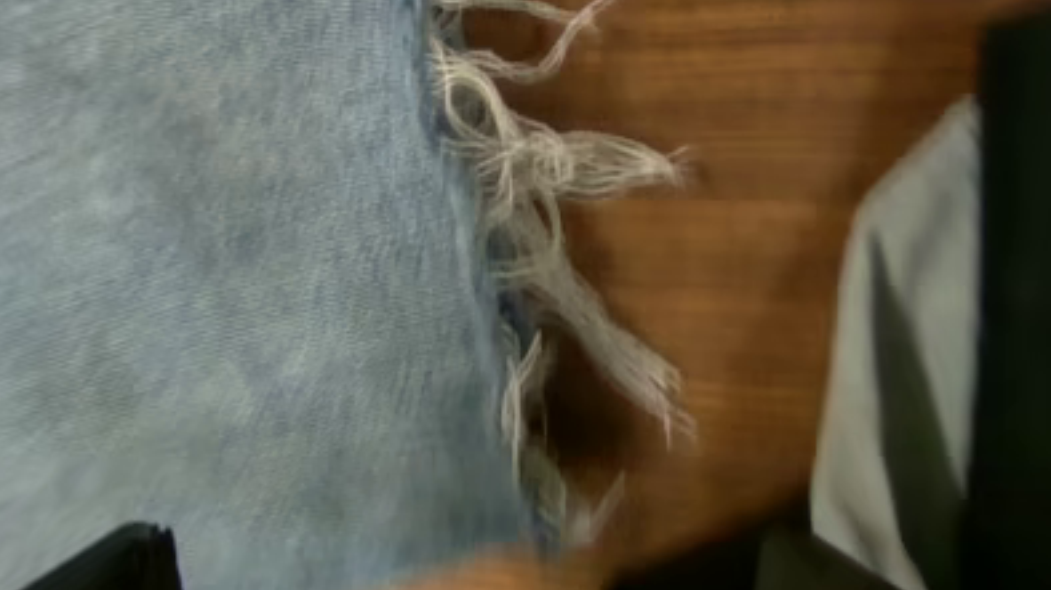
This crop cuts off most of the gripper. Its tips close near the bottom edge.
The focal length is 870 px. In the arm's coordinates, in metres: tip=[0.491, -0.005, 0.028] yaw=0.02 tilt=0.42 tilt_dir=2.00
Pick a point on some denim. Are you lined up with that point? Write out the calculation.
Denim: at (57, 278)
Going straight down, the gripper lands at: (507, 474)
Error right in the image ≈ -0.075 m
Error up in the image ≈ 0.028 m
Image right, in the arm's axes = (cos(yaw), sin(yaw)) = (cos(0.02), sin(0.02)) = (1.000, 0.020)
Image up, in the arm's axes = (-sin(yaw), cos(yaw)) = (-0.020, 1.000)
Move = error right × image right + error up × image up = -0.075 × (1.000, 0.020) + 0.028 × (-0.020, 1.000) = (-0.076, 0.026) m
Target = tip + move = (0.491, -0.005) + (-0.076, 0.026) = (0.415, 0.021) m
Length of the move = √((-0.076)² + 0.026²) = 0.080 m
Lined up (within 0.02 m)? 0.080 ≥ 0.02, so no
